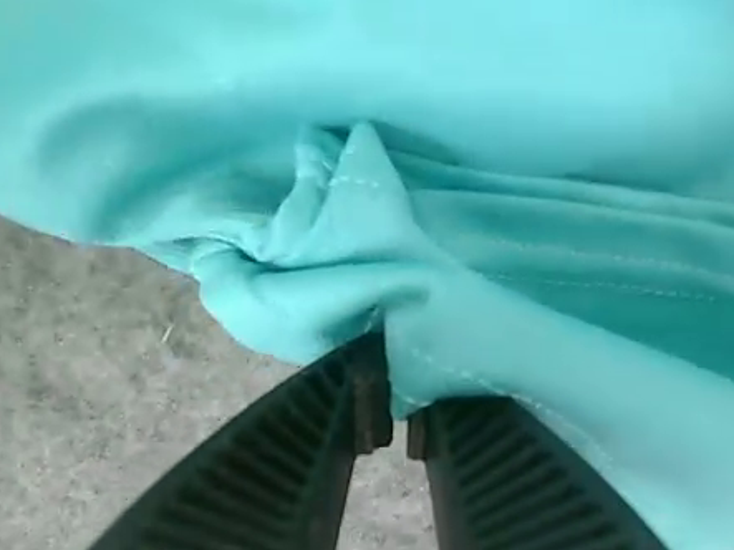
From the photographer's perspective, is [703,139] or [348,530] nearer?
[703,139]

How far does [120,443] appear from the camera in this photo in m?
0.185

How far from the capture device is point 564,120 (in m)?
0.132

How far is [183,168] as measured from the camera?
13.7cm

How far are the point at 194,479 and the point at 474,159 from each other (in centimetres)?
7.4

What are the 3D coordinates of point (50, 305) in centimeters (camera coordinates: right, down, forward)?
(-6.9, 0.6, 17.2)

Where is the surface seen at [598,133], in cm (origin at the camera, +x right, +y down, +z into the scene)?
(4.2, -2.6, 13.3)

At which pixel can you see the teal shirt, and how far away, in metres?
(449, 37), 0.127 metres

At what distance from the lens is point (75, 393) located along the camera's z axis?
180 millimetres

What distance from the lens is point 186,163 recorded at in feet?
0.450

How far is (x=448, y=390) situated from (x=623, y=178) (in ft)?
0.175

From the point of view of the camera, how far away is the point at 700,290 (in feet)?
0.465

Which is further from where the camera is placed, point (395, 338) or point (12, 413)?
point (12, 413)

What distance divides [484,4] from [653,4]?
0.097 feet

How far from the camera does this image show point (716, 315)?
144mm

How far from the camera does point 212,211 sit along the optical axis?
13.5cm

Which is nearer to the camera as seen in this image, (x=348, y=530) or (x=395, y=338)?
(x=395, y=338)

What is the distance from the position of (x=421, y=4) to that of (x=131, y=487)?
0.135 m
